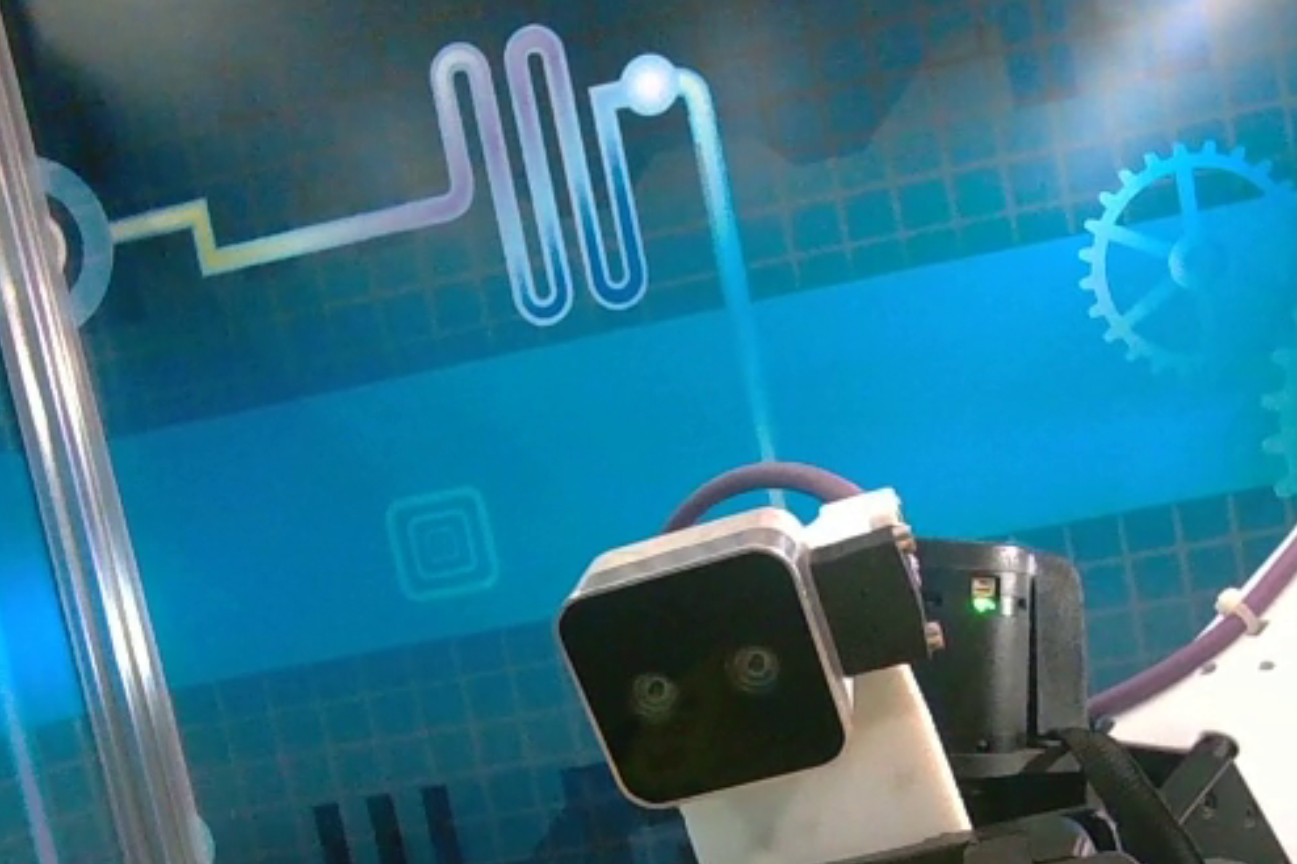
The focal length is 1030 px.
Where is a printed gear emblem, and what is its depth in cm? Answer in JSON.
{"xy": [1230, 261], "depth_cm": 67.7}
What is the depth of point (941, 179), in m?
0.684
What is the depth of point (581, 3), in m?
0.689
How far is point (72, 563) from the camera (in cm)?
71.9
